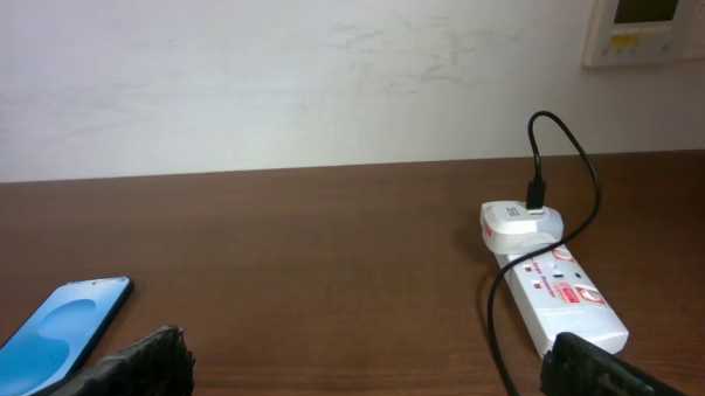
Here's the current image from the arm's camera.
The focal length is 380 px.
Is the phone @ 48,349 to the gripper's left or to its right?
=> To reach the phone @ 48,349, the hand has to go left.
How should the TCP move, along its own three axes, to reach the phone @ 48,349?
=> Using the gripper's own axes, the move from the fingertips to the phone @ 48,349 is 26.3 centimetres left, 16.0 centimetres down and 15.7 centimetres forward.
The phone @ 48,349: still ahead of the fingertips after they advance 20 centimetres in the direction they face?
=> Nope.
